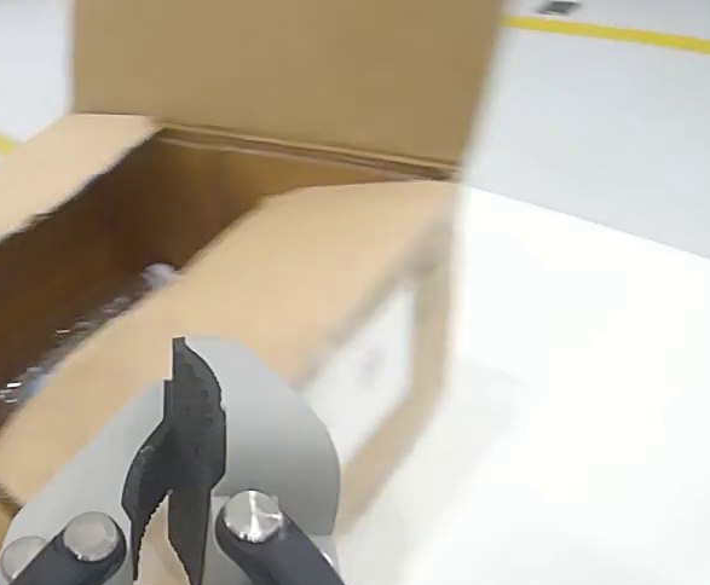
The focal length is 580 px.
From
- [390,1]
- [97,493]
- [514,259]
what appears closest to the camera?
[97,493]

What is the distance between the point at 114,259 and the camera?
442mm

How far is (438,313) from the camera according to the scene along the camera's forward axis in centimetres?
31.4

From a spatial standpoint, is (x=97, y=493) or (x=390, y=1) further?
(x=390, y=1)

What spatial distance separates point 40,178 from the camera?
1.119ft

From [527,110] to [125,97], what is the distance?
5.428ft

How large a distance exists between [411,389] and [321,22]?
193 millimetres

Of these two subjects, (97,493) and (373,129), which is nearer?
(97,493)

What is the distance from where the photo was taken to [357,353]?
253 mm

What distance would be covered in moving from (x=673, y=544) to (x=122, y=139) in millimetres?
383

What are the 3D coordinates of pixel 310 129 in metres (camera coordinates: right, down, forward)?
(-0.026, -0.084, 0.326)

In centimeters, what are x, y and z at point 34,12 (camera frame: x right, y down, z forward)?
(-214.5, -194.4, 378.4)

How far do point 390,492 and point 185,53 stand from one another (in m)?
0.300

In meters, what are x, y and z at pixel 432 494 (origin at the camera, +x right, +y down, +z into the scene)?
(0.044, 0.119, 0.350)

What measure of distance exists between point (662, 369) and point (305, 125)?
26.4 cm

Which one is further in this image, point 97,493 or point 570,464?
point 570,464

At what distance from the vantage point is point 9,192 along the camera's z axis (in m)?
0.334

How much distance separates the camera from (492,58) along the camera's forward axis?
26.9cm

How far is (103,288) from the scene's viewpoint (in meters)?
0.441

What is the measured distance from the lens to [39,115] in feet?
8.039

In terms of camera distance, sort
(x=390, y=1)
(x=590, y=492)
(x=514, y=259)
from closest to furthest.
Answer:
1. (x=390, y=1)
2. (x=590, y=492)
3. (x=514, y=259)

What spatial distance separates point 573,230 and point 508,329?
117mm

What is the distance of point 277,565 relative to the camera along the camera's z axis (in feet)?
0.248
